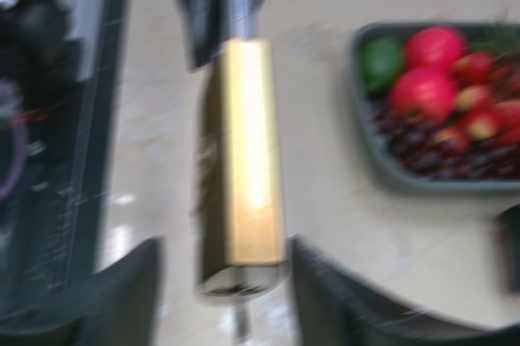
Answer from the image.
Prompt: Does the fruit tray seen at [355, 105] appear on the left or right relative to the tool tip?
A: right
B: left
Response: A: right

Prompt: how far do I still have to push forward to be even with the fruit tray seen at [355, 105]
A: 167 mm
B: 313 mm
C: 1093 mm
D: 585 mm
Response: B: 313 mm

